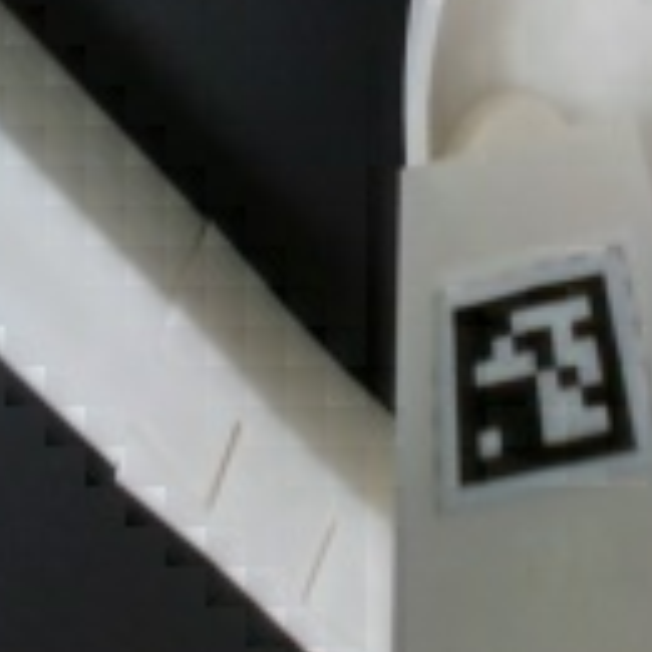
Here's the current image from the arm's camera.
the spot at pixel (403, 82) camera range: 6 inches
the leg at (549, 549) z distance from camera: 3 inches
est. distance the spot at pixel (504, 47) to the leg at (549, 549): 3 inches
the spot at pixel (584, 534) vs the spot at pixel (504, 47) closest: the spot at pixel (584, 534)
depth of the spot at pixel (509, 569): 3 inches
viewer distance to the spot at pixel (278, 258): 7 inches
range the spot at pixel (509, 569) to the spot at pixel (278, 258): 4 inches
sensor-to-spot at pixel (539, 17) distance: 6 inches
